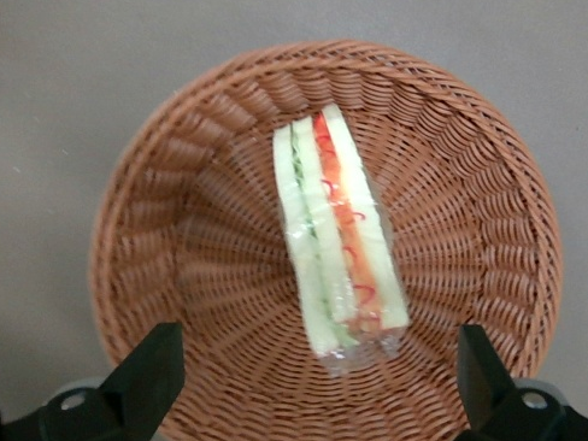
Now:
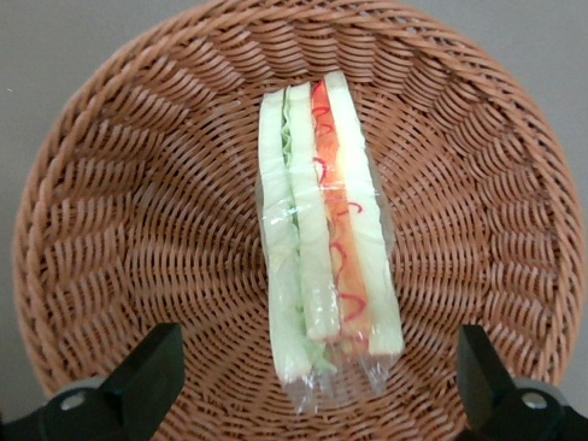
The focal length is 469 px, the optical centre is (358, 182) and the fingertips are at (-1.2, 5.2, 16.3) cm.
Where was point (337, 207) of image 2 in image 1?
[345, 218]
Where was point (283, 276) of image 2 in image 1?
[309, 277]
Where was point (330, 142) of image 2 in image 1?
[333, 165]
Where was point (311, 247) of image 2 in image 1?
[328, 252]
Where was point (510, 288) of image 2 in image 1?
[502, 267]
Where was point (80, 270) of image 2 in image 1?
[142, 293]
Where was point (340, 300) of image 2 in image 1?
[355, 290]
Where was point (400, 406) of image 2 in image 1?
[422, 379]
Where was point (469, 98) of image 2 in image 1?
[444, 112]
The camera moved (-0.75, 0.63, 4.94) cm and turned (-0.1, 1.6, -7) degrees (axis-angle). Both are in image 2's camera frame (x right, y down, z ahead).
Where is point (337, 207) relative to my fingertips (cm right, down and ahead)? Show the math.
In image 1: (345, 218)
Lens distortion: small
Corrected for the turn = (345, 218) rotated by (0.1, -1.6, 7) degrees = (328, 215)
Parallax in x = 328 − 337 = -9 px, too small to triangulate
Depth ≈ 19.7 cm
Right of the camera = (x − centre x) × depth / focal length = (337 − 358) × 19.7 / 469 = -0.9 cm
Down from the camera = (y − centre y) × depth / focal length = (207 − 182) × 19.7 / 469 = 1.1 cm
From the fingertips = (right, down, depth) − fingertips = (-0.9, 1.1, 19.7) − (-1.2, 5.2, 16.3) = (0.3, -4.1, 3.4) cm
If I closed now, would that point be between the fingertips? no
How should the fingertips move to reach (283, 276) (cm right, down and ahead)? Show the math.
In image 1: (309, 277)
Lens distortion: small
Corrected for the turn = (309, 277) rotated by (0.1, -1.6, 7) degrees = (285, 269)
Parallax in y = 269 − 276 = -7 px, too small to triangulate
Depth ≈ 18.4 cm
Right of the camera = (x − centre x) × depth / focal length = (283 − 358) × 18.4 / 469 = -2.9 cm
Down from the camera = (y − centre y) × depth / focal length = (276 − 182) × 18.4 / 469 = 3.7 cm
From the fingertips = (right, down, depth) − fingertips = (-2.9, 3.7, 18.4) − (-1.2, 5.2, 16.3) = (-1.7, -1.5, 2.1) cm
If I closed now, would that point be between the fingertips? no
